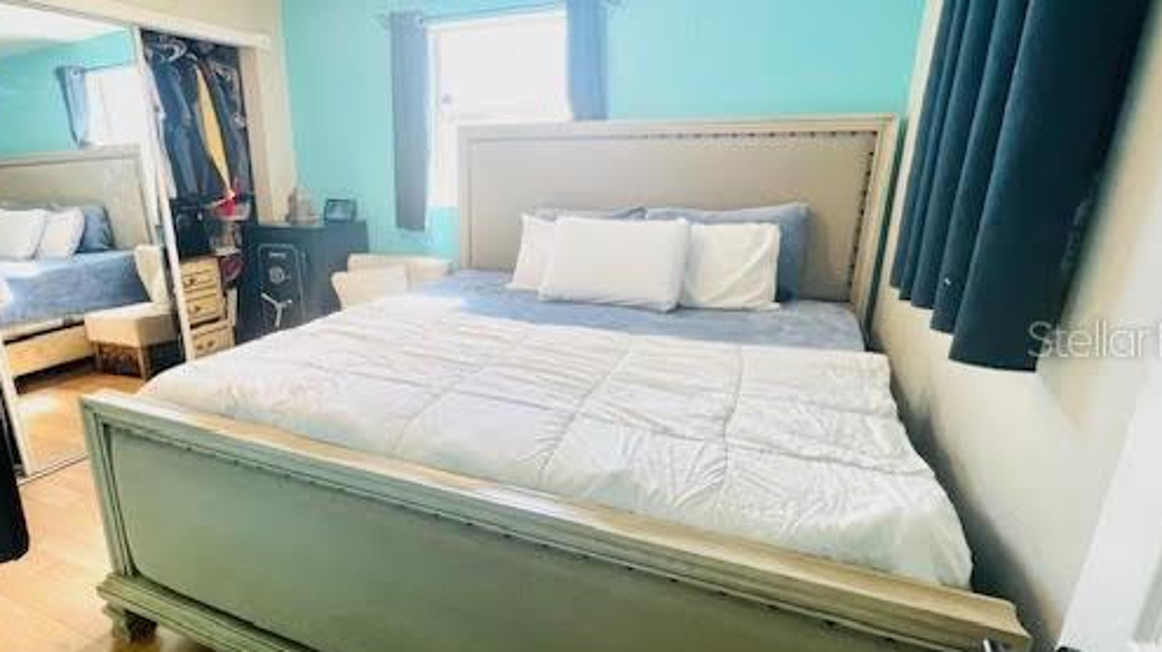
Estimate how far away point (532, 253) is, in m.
2.66
